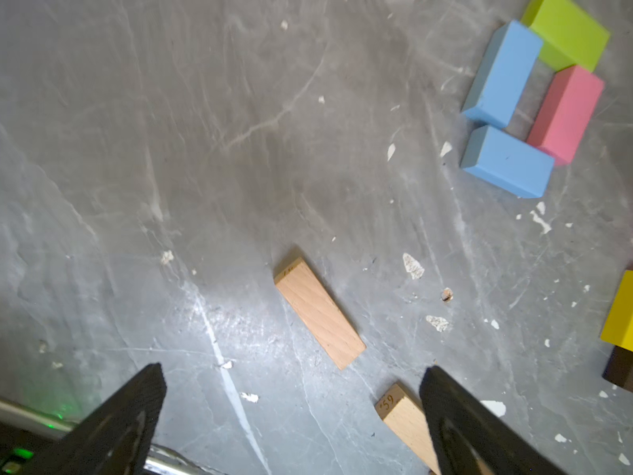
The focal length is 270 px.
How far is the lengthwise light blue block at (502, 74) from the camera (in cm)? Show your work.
Physical size ~ 3.3 cm
Opposite edges: (480, 64), (525, 84)
Size in the image = sqrt((525 - 480)**2 + (84 - 64)**2) = 49 px
Depth = focal length * physical size / size in the image = 270 * 3.3 / 49 = 18.2 cm
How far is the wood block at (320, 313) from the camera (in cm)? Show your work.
Physical size ~ 7.8 cm
Opposite edges: (286, 268), (354, 359)
Size in the image = sqrt((354 - 286)**2 + (359 - 268)**2) = 114 px
Depth = focal length * physical size / size in the image = 270 * 7.8 / 114 = 18.5 cm
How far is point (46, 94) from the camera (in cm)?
15.9
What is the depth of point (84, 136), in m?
0.164
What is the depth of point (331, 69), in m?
0.182
